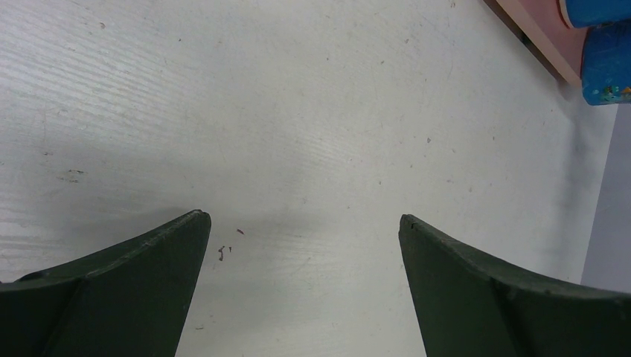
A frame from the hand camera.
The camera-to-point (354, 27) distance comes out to 8.7 inches.
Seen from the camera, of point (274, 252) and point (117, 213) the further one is point (274, 252).
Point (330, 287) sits 9.4 inches from the camera.
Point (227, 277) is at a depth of 7.5 inches.
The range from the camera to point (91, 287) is 2.8 inches.
